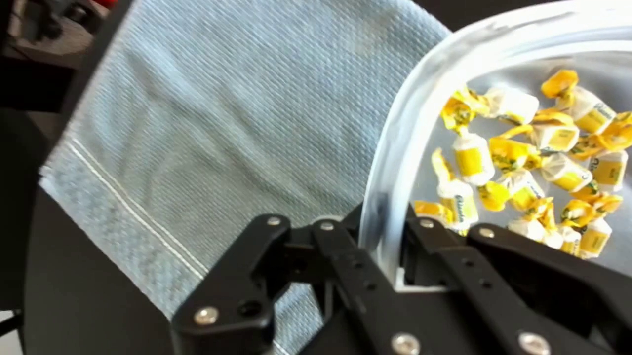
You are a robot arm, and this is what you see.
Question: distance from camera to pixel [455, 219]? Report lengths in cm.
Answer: 17.4 cm

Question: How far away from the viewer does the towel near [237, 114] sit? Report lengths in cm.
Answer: 31.1 cm

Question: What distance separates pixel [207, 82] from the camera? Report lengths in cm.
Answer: 31.5 cm

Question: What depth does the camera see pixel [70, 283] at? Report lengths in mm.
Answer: 384 mm

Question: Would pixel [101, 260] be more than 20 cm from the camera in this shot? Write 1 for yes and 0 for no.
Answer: 1

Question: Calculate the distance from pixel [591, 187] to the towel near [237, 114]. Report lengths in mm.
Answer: 250 mm

